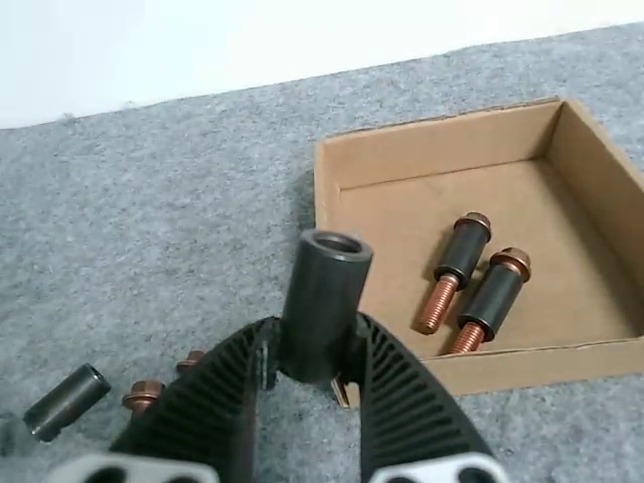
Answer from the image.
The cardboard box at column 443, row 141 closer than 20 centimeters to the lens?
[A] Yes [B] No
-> [B] No
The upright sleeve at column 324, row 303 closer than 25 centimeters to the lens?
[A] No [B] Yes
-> [B] Yes
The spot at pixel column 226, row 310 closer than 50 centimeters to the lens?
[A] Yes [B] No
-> [A] Yes
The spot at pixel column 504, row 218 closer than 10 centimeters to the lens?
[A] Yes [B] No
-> [B] No
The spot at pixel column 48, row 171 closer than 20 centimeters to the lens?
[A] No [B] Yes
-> [A] No
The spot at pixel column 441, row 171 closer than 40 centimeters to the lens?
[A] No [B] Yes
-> [B] Yes
